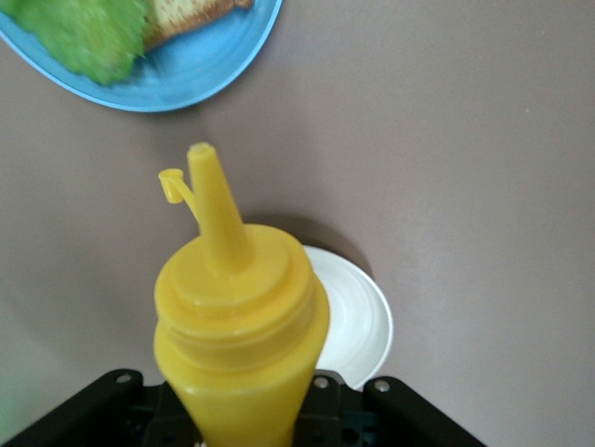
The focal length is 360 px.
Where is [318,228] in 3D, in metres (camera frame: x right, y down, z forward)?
(0.016, 0.003, 0.313)

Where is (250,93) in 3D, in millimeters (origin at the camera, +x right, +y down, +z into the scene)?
(-36, -95, 259)

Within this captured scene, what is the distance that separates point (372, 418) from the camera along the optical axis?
9.9 centimetres

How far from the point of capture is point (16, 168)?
10.96 inches

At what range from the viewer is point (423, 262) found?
0.334 m

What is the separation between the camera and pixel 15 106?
257 mm

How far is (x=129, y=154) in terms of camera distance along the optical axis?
277 mm

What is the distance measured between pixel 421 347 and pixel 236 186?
0.264m

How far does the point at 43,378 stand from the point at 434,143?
466 mm

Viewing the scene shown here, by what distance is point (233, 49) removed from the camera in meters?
0.230

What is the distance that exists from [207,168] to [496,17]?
21.8 cm

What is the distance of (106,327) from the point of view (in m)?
0.360

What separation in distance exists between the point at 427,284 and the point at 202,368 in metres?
0.302

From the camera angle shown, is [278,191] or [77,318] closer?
[278,191]

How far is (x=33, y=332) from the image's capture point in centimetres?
36.0

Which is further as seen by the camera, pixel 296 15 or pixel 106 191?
pixel 106 191

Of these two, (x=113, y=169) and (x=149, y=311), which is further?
(x=149, y=311)

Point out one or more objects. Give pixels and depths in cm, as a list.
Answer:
- yellow squeeze bottle [236, 307]: 8.2 cm
- blue plate [204, 65]: 23.4 cm
